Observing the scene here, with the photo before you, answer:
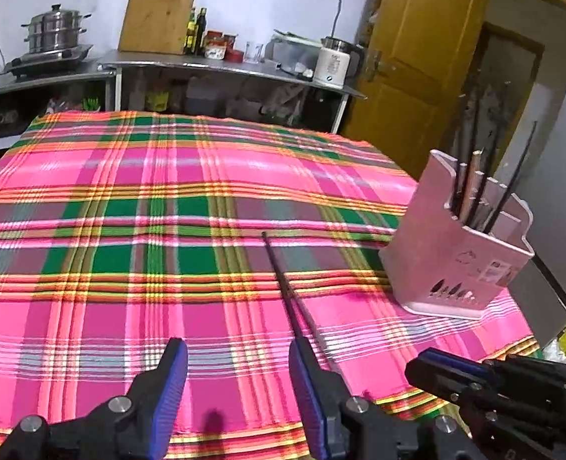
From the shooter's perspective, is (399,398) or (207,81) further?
(207,81)

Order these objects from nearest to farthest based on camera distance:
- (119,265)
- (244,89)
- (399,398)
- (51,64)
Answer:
(399,398), (119,265), (51,64), (244,89)

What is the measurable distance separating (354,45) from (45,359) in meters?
1.51

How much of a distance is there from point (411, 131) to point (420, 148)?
188mm

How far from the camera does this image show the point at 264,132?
0.57 meters

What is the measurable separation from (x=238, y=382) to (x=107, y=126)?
481 mm

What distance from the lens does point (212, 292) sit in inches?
9.54

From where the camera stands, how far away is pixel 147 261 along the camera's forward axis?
9.71 inches

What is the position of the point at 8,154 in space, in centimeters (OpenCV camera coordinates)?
(-41.6, -13.7, 32.6)

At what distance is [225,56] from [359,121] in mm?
770

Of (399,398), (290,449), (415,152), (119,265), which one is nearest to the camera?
(290,449)

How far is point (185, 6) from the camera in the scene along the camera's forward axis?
1.15 meters

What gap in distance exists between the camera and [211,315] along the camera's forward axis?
224 millimetres

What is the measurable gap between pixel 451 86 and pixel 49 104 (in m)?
2.20

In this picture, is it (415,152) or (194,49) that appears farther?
(415,152)

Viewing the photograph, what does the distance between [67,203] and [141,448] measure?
0.31 meters

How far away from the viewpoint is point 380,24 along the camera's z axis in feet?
4.13

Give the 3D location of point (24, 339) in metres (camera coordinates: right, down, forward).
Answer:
(-0.182, 0.074, 0.151)

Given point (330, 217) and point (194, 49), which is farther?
point (194, 49)

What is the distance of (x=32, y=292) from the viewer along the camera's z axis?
7.16 inches

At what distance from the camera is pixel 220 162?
41.1cm

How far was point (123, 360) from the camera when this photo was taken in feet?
0.57

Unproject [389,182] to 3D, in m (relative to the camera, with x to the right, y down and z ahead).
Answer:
(0.201, -0.092, 0.550)
